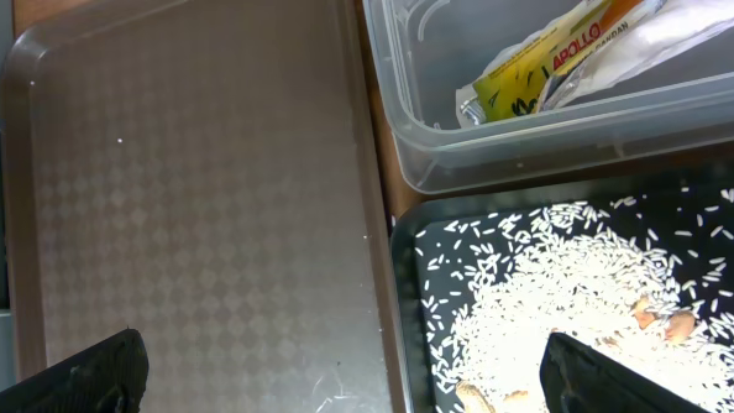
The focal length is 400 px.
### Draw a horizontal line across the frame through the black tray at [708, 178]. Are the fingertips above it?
no

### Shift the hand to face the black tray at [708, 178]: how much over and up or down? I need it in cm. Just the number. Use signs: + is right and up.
[19.4, 0.5]

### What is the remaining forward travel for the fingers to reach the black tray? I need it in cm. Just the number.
12.9

